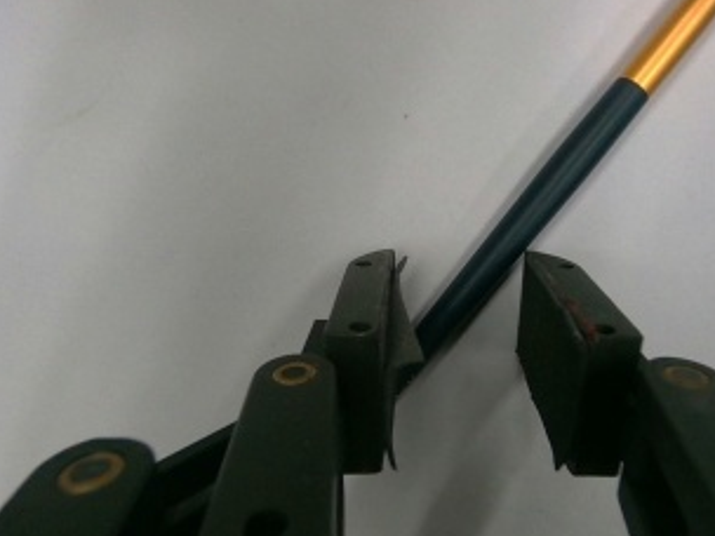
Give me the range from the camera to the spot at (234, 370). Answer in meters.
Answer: roughly 0.112 meters
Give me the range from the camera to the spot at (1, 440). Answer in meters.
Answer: roughly 0.119 meters
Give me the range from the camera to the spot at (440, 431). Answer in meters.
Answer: roughly 0.109 meters
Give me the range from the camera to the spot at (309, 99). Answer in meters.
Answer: roughly 0.104 meters
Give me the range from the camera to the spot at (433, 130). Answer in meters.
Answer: roughly 0.102 meters
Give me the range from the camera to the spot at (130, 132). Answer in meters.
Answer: roughly 0.109 meters
